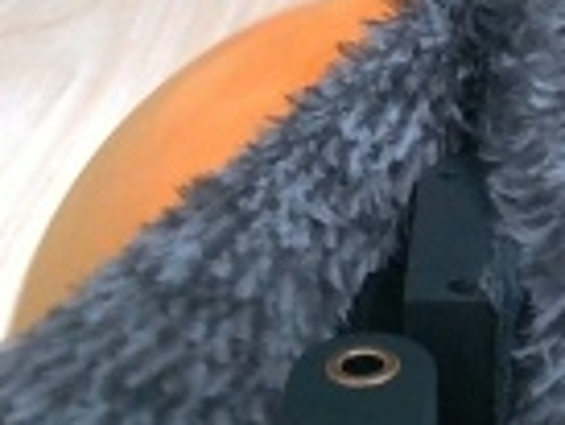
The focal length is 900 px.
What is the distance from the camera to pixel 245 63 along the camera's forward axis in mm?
139

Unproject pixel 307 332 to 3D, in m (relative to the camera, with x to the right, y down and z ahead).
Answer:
(0.003, 0.012, 0.091)

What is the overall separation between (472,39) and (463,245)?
0.032 metres

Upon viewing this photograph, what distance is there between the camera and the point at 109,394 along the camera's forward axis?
0.290ft

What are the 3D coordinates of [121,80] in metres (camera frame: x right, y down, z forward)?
(-0.041, -0.035, 0.249)

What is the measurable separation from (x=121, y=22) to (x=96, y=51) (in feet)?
0.041

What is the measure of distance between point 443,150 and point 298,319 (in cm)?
2.7

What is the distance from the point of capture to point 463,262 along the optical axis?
3.16 inches

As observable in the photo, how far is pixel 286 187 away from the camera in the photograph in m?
0.096

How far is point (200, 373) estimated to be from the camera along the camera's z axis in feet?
0.291

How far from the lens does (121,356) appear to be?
0.090 metres

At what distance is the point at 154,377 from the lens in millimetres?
89

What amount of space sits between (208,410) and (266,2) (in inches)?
7.73

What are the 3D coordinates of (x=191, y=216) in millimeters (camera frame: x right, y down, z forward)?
(-9, 0, 95)

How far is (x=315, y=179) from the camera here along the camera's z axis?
96mm

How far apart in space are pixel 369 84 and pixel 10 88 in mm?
167

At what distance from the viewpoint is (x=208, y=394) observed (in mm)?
88

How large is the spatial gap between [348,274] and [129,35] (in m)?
0.180
